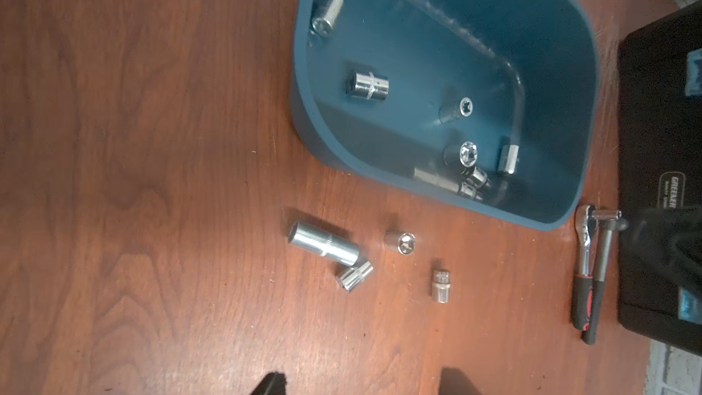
1. Spin the picture a full turn in its own plane. Which side of the hex-mouthed socket at 401,242 is the ratchet wrench at 586,268 on then, left or right?
right
2. A lid slides in horizontally and hides the ratchet wrench at 586,268 only after hiding the short socket at 439,287. From which side of the image does it enter: right or left?
left
3. Which of the short socket at 439,287 or the ratchet wrench at 586,268 would a ball rolled straight from the camera at constant speed hit first, if aimed at each in turn?
the short socket
4. After turning this image a quarter turn counterclockwise, is the short socket at 439,287 above or below the long socket at 323,244?
above
